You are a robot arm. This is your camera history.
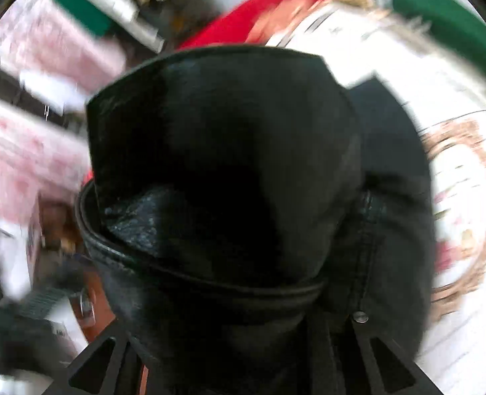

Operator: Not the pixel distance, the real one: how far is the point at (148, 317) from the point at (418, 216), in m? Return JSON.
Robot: {"answer_m": 0.175}
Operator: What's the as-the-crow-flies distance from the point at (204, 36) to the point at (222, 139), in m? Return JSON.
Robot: {"answer_m": 0.523}
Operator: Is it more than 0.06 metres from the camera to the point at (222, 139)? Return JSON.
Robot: {"answer": false}
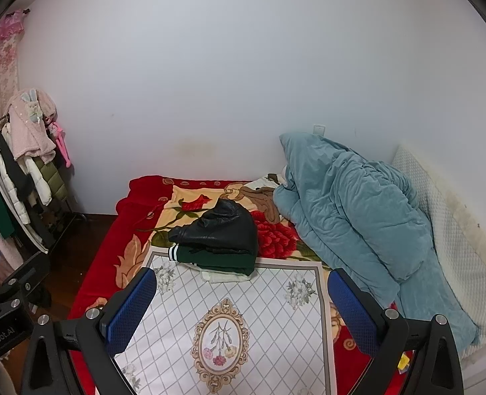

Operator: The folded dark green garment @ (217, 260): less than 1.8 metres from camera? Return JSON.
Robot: {"answer": true}
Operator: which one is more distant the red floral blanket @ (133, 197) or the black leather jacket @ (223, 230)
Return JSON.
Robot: {"answer": "red floral blanket"}
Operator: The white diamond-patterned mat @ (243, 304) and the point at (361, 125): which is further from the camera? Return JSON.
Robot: {"answer": "point at (361, 125)"}
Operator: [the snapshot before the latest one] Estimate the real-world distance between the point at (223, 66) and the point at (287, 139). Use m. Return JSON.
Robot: {"answer_m": 0.023}
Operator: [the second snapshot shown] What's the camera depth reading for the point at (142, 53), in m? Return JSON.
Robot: {"answer_m": 0.864}
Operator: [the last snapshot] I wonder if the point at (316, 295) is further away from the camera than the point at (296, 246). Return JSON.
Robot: {"answer": false}
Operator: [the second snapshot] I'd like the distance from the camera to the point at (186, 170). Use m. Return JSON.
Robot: {"answer_m": 1.336}
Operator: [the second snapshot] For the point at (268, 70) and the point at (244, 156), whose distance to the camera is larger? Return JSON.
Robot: {"answer": "point at (244, 156)"}
